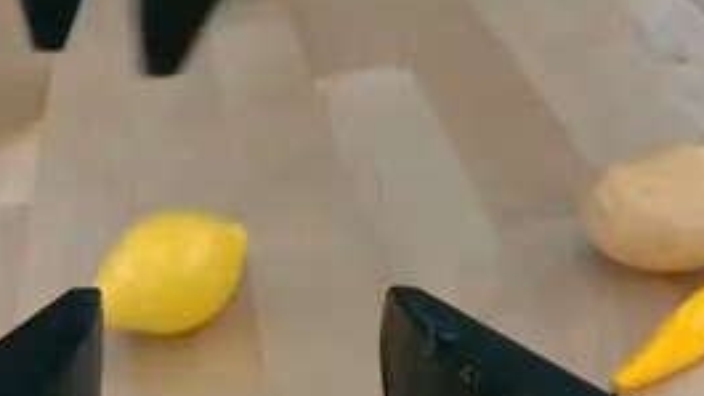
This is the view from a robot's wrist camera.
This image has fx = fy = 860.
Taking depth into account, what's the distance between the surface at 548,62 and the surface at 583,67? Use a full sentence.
From the surface at 548,62 to the surface at 583,67 it is 1.5 cm.
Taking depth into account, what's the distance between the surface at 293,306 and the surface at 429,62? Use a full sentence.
From the surface at 293,306 to the surface at 429,62 it is 17.1 cm.
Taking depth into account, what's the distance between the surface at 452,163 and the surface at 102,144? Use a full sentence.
From the surface at 452,163 to the surface at 102,144 it is 16.5 cm.
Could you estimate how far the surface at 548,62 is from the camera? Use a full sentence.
From where the picture was taken, the surface at 548,62 is about 42.6 cm away.
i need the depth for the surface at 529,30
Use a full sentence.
The distance from the camera to the surface at 529,30 is 45.2 cm.
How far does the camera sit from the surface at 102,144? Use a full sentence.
Relative to the camera, the surface at 102,144 sits at a depth of 40.6 cm.
